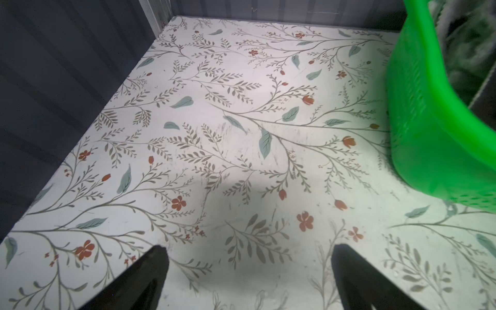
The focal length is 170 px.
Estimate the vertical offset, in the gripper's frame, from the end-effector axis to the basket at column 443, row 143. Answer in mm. 40 millimetres up
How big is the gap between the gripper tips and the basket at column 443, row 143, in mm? 151 millimetres
